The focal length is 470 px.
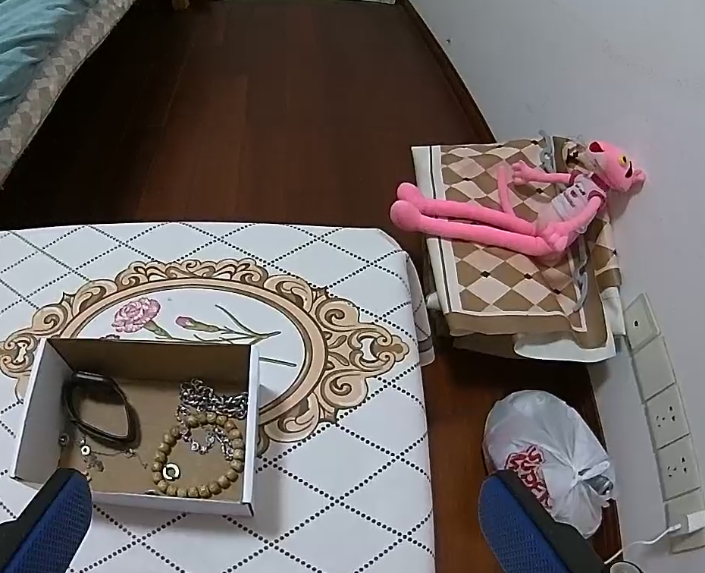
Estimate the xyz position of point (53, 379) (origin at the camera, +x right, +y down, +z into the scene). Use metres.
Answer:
(-0.244, 0.073, 0.322)

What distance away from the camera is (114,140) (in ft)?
4.06

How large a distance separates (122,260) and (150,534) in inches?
11.15

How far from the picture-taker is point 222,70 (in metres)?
1.53

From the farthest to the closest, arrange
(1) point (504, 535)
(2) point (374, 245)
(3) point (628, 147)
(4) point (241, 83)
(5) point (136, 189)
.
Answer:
(4) point (241, 83) > (5) point (136, 189) > (3) point (628, 147) > (2) point (374, 245) > (1) point (504, 535)

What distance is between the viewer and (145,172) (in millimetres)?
1169

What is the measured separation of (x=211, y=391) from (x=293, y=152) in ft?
3.37

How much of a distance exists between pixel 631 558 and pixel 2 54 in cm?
141.3

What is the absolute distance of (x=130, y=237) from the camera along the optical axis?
47.1 cm

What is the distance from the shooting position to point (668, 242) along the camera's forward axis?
659 millimetres

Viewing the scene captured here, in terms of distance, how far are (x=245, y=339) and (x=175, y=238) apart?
0.15 metres

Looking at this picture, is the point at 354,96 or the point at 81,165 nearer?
the point at 81,165

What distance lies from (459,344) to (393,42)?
4.953 feet

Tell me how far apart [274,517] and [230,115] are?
1293 millimetres

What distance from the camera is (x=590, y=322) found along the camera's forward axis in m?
0.78

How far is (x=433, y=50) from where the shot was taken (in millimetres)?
1745

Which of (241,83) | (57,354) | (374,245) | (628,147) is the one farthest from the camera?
(241,83)

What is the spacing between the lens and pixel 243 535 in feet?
1.04

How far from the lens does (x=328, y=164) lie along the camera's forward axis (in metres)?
1.27

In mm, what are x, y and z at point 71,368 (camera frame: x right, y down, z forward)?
(-243, 67, 349)

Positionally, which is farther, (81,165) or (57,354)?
(81,165)

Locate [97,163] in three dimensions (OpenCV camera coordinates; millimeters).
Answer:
(-716, -375, 1172)
